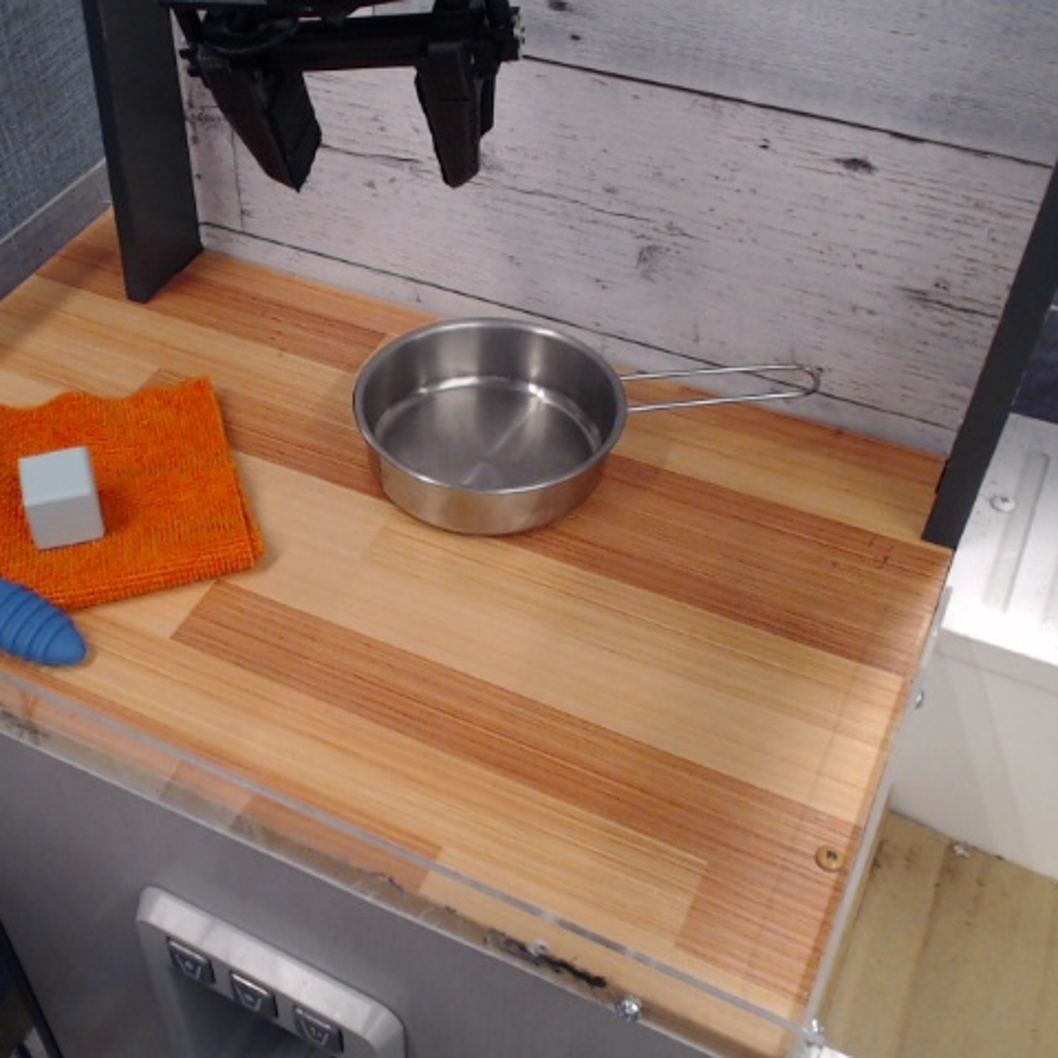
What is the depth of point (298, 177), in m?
0.422
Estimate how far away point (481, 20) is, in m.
0.362
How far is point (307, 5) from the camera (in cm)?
36.1
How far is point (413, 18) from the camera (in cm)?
37.5
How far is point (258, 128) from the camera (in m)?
0.402
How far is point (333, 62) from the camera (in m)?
0.384
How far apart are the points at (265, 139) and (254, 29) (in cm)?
3.1
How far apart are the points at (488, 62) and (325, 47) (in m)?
0.047
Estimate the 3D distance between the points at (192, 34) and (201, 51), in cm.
0.8
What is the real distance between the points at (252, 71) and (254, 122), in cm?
1.6
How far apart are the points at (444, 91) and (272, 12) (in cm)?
5.1
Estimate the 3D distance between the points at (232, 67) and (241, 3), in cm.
2.0
